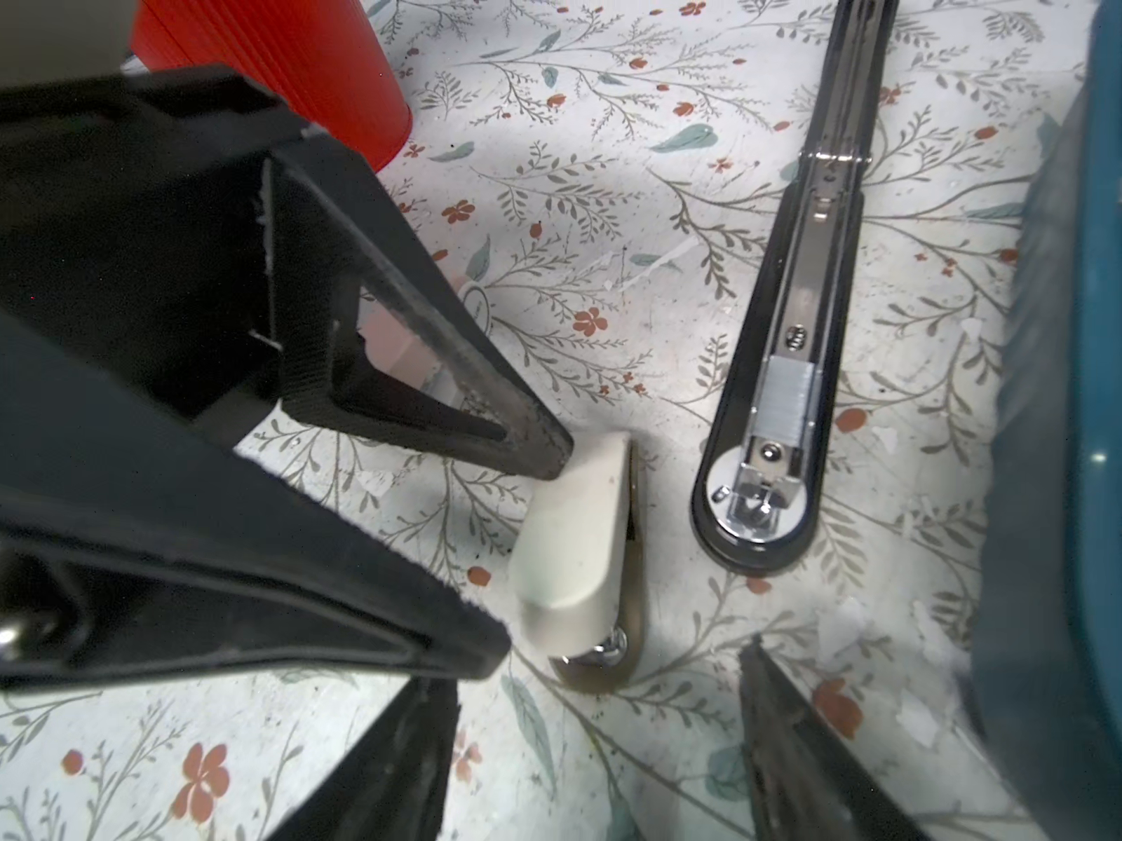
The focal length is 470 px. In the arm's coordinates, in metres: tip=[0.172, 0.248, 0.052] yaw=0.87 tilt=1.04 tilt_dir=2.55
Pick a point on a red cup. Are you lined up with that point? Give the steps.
Red cup: at (304, 45)
Where the gripper would land if lowered straight down: (624, 693)
Offset right in the image ≈ -0.135 m
Offset up in the image ≈ 0.252 m
Image right, in the arm's axes = (cos(yaw), sin(yaw)) = (cos(0.87), sin(0.87)) = (0.645, 0.764)
Image up, in the arm's axes = (-sin(yaw), cos(yaw)) = (-0.764, 0.645)
Move = offset right * image right + offset up * image up = -0.135 * (0.645, 0.764) + 0.252 * (-0.764, 0.645) = (-0.280, 0.059) m
Goal = tip + move = (0.172, 0.248) + (-0.280, 0.059) = (-0.108, 0.307) m
Length of the move = sqrt((-0.280)^2 + 0.059^2) = 0.286 m
Lined up (within 0.02 m)? 0.286 >= 0.02, so no
